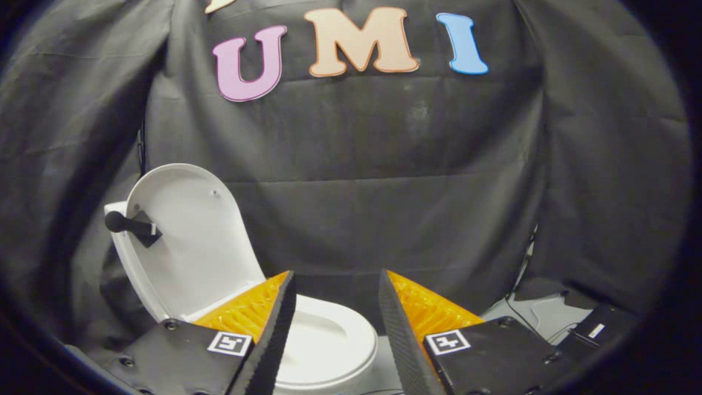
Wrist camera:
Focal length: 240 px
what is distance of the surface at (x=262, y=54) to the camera Roughly 0.66 m
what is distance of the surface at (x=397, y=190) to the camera Roughly 0.77 m
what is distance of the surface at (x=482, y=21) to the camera Roughly 0.57 m
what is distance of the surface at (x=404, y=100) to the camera Roughly 0.68 m
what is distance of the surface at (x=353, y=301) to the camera Roughly 0.88 m
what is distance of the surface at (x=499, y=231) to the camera Roughly 0.77 m
